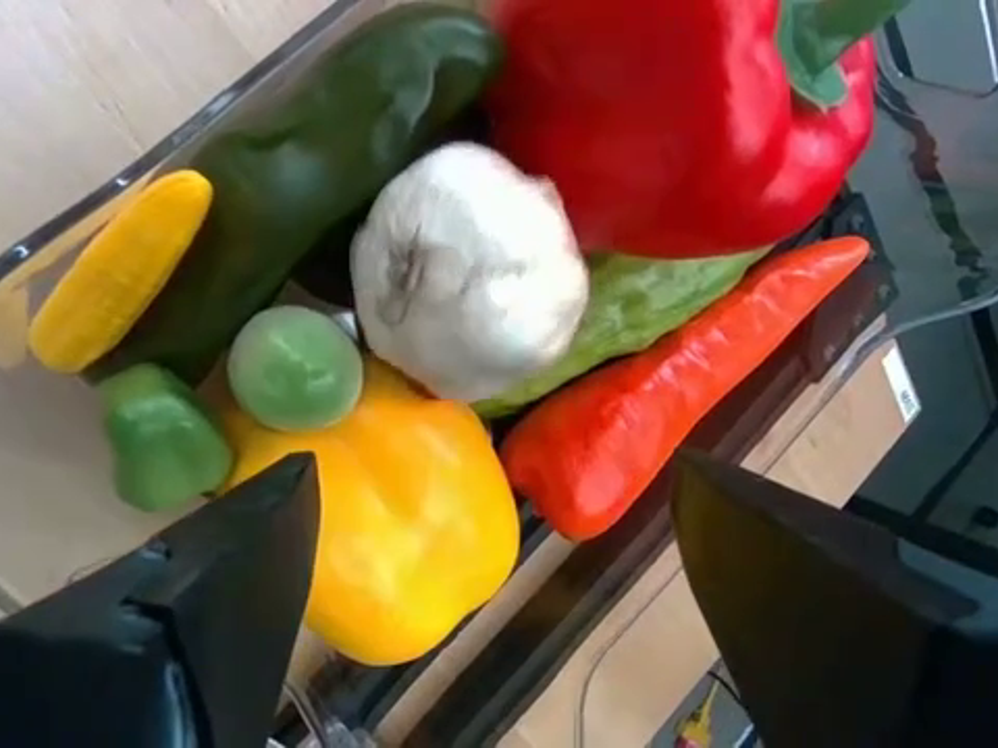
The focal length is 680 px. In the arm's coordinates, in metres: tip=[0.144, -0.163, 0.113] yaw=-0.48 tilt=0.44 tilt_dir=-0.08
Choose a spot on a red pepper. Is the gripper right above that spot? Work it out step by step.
Red pepper: at (672, 104)
Where the gripper would land: (368, 412)
Offset right in the picture: about 0.038 m
Offset up in the picture: about 0.063 m
Picture right, in the arm's axes = (cos(yaw), sin(yaw)) = (cos(-0.48), sin(-0.48)) = (0.887, -0.462)
Picture up, in the arm's axes = (-sin(yaw), cos(yaw)) = (0.462, 0.887)
Move = offset right * picture right + offset up * picture up = 0.038 * (0.887, -0.462) + 0.063 * (0.462, 0.887) = (0.063, 0.038) m
New position = tip + move = (0.144, -0.163) + (0.063, 0.038) = (0.207, -0.125) m
Distance to move = sqrt(0.063^2 + 0.038^2) = 0.074 m
Lined up (within 0.02 m)? 0.074 >= 0.02, so no
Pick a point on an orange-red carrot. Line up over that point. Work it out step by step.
Orange-red carrot: at (672, 395)
Where the gripper would land: (368, 412)
Offset right in the picture: about 0.092 m
Offset up in the picture: about -0.004 m
Picture right, in the arm's axes = (cos(yaw), sin(yaw)) = (cos(-0.48), sin(-0.48)) = (0.887, -0.462)
Picture up, in the arm's axes = (-sin(yaw), cos(yaw)) = (0.462, 0.887)
Move = offset right * picture right + offset up * picture up = 0.092 * (0.887, -0.462) + (-0.004) * (0.462, 0.887) = (0.080, -0.046) m
New position = tip + move = (0.144, -0.163) + (0.080, -0.046) = (0.224, -0.209) m
Distance to move = sqrt(0.080^2 + (-0.046)^2) = 0.092 m
Lined up already (within 0.02 m)? 0.092 >= 0.02, so no
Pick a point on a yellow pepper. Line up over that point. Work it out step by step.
Yellow pepper: at (381, 518)
Where the gripper would land: (368, 412)
Offset right in the picture: about 0.000 m
Offset up in the picture: about -0.025 m
Picture right, in the arm's axes = (cos(yaw), sin(yaw)) = (cos(-0.48), sin(-0.48)) = (0.887, -0.462)
Picture up, in the arm's axes = (-sin(yaw), cos(yaw)) = (0.462, 0.887)
Move = offset right * picture right + offset up * picture up = 0.000 * (0.887, -0.462) + (-0.025) * (0.462, 0.887) = (-0.012, -0.022) m
New position = tip + move = (0.144, -0.163) + (-0.012, -0.022) = (0.132, -0.185) m
Distance to move = sqrt((-0.012)^2 + (-0.022)^2) = 0.025 m
Lined up already (within 0.02 m)? 0.025 >= 0.02, so no
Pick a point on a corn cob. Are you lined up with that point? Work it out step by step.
Corn cob: at (125, 271)
Where the gripper would land: (368, 412)
Offset right in the picture: about -0.052 m
Offset up in the picture: about 0.034 m
Picture right, in the arm's axes = (cos(yaw), sin(yaw)) = (cos(-0.48), sin(-0.48)) = (0.887, -0.462)
Picture up, in the arm's axes = (-sin(yaw), cos(yaw)) = (0.462, 0.887)
Move = offset right * picture right + offset up * picture up = -0.052 * (0.887, -0.462) + 0.034 * (0.462, 0.887) = (-0.030, 0.054) m
New position = tip + move = (0.144, -0.163) + (-0.030, 0.054) = (0.114, -0.109) m
Distance to move = sqrt((-0.030)^2 + 0.054^2) = 0.062 m
Lined up (within 0.02 m)? 0.062 >= 0.02, so no
